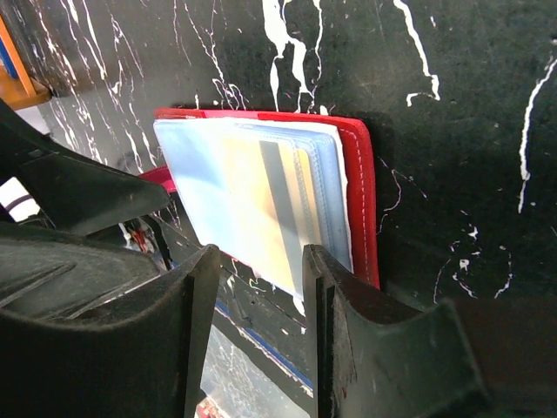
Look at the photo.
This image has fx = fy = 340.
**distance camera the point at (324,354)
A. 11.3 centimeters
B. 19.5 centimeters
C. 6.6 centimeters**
A.

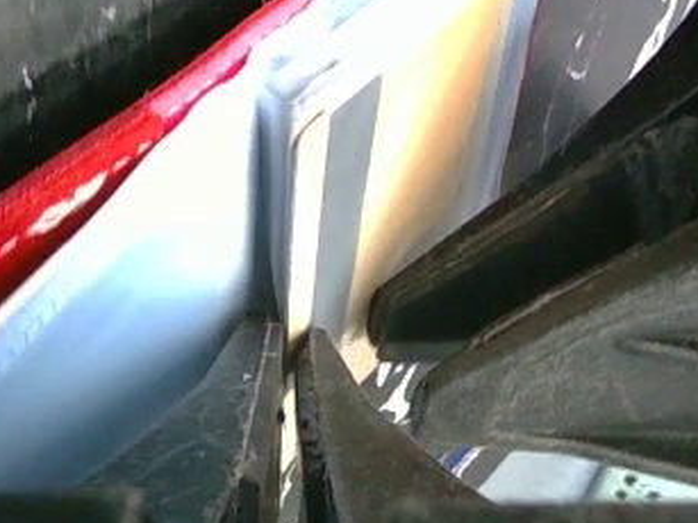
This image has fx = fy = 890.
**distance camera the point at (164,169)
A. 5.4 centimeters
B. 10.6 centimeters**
B.

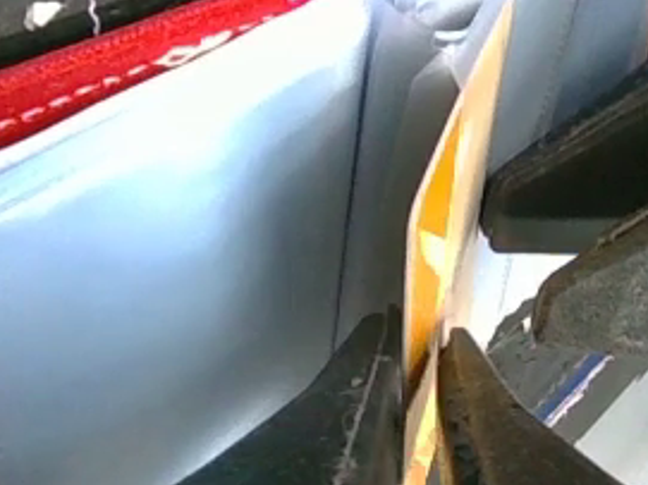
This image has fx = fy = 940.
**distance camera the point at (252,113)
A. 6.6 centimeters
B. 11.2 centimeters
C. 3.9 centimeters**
B.

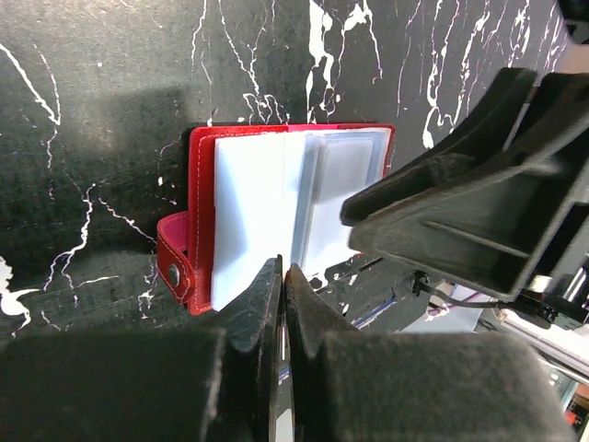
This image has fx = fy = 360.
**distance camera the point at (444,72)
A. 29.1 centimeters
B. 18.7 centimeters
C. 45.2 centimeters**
A.

